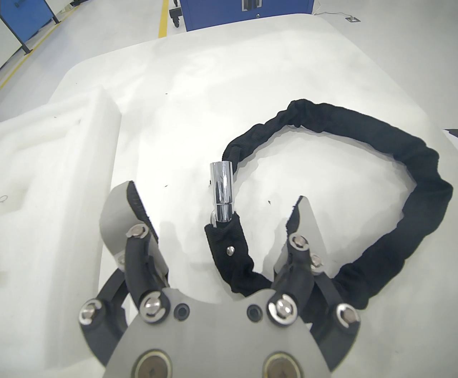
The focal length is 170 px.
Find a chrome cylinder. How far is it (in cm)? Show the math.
Position in the image: (222, 177)
Opposite edges: (221, 161), (223, 222)
Size in pixels = sqrt((223 - 221)^2 + (222 - 161)^2) = 61 px
Physical size: about 4.8 cm
Distance = focal length * physical size / size in pixels = 170 * 4.8 / 61 = 13.4 cm
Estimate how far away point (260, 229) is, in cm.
15.3
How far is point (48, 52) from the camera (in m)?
2.223
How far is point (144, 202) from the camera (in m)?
0.183
